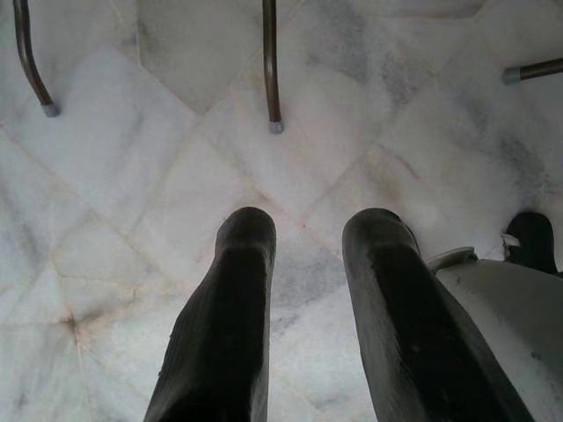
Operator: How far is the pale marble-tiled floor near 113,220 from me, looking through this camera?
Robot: Approx. 0.680 meters.
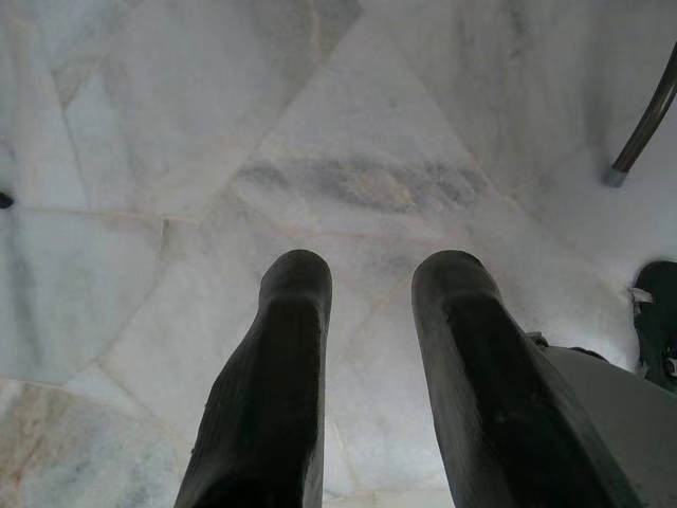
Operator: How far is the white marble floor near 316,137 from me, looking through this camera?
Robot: Approx. 0.649 meters.
